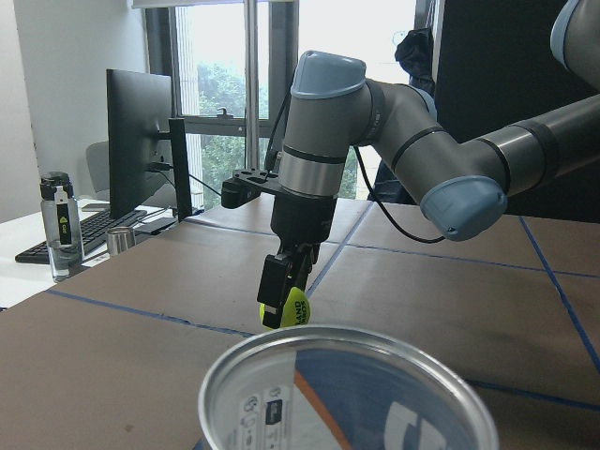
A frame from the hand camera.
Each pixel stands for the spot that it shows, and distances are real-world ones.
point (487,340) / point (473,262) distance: 29 cm
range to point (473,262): 86 cm
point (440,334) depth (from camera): 60 cm
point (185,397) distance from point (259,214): 71 cm
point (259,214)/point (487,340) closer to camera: Point (487,340)
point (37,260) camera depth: 106 cm
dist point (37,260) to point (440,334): 95 cm
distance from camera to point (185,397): 47 cm
